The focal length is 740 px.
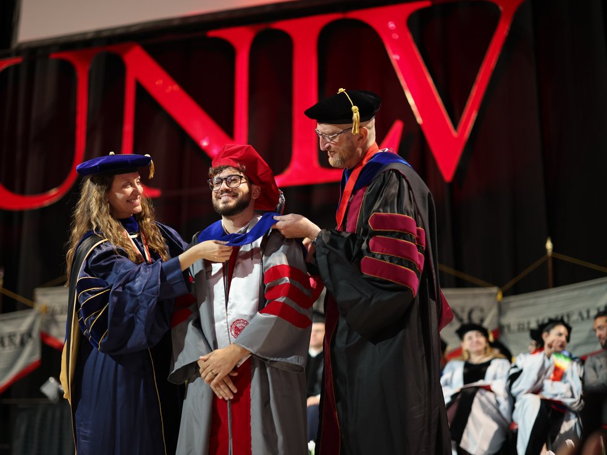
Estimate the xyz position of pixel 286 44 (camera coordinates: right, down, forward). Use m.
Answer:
(-0.15, -1.62, 6.57)

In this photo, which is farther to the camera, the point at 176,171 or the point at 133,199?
the point at 176,171

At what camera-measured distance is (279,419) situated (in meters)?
2.57

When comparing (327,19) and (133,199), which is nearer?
(133,199)

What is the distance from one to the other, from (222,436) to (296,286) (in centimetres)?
59

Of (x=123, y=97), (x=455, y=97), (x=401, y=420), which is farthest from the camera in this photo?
(x=123, y=97)

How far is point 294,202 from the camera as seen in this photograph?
622 centimetres

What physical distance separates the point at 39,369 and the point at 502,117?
442 centimetres

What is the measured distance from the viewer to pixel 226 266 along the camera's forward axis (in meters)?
2.77

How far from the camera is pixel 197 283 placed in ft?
9.23

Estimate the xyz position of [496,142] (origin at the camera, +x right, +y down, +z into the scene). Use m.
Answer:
(1.48, -0.66, 5.78)

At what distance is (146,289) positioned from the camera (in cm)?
274

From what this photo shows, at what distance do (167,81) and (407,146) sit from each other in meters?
2.35

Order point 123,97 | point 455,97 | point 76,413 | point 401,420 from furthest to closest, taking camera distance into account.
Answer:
point 123,97, point 455,97, point 76,413, point 401,420

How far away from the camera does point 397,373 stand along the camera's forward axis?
94.7 inches

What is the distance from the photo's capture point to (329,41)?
639cm

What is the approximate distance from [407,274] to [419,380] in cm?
35

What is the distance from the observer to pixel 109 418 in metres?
2.83

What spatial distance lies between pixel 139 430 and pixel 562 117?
4.15 m

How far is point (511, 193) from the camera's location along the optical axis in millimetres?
5676

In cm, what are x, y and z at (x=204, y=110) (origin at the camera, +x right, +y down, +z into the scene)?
(-90, -106, 670)

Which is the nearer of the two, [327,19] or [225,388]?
[225,388]

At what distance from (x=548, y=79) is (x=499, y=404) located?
2514mm
